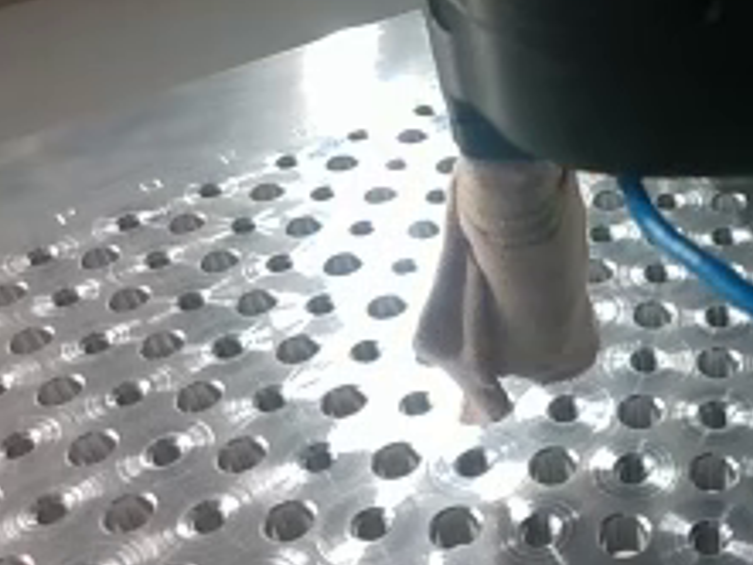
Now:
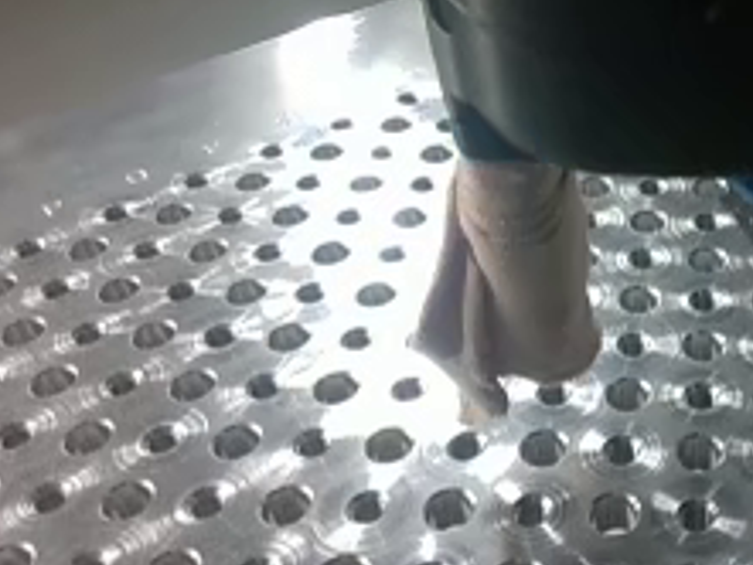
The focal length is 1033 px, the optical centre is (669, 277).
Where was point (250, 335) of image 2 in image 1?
[259, 346]
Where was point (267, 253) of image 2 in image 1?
[279, 264]
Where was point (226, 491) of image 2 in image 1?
[229, 506]
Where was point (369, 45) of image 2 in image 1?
[390, 57]
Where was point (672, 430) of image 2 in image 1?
[686, 449]
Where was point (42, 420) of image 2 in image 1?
[47, 430]
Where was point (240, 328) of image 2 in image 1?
[249, 339]
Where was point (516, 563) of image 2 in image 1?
out of view
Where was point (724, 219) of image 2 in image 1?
[741, 234]
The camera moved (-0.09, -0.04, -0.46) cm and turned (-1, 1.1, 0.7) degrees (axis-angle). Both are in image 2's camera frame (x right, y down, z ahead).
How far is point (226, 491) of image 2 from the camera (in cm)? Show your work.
In image 1: (229, 506)
Lens distortion: small
With the camera's turn undone = (229, 506) rotated by (1, -1.1, -0.7) degrees = (210, 494)
Shift in x = 210 − 226 = -16 px
Pixels from centre = 210 − 669 = -459 px
Depth = (focal length × move right − pixels from centre × move ahead) / shift = (1033 × (-0.09) − (-459) × (-0.46)) / (-16) = (-92.97 − 211.14) / (-16) = -304.11 / (-16) = 19.0 cm
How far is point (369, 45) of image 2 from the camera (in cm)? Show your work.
In image 1: (390, 57)
Lens distortion: small
With the camera's turn undone = (390, 57) rotated by (1, -1.1, -0.7) degrees = (365, 40)
Shift in y = 40 − 45 = -5 px, too small to triangulate
Estimated depth ≈ 31.6 cm
